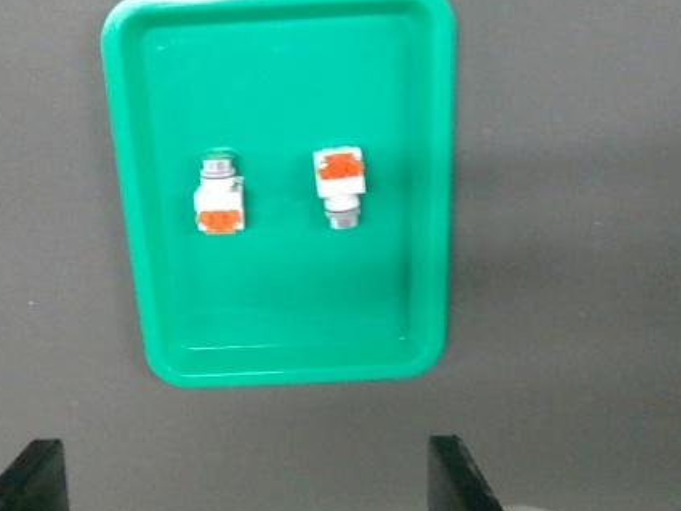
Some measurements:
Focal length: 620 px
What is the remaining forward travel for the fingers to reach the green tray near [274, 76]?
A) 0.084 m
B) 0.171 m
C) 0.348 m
C) 0.348 m
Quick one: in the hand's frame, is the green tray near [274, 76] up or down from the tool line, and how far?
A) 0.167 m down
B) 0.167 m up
B) 0.167 m up
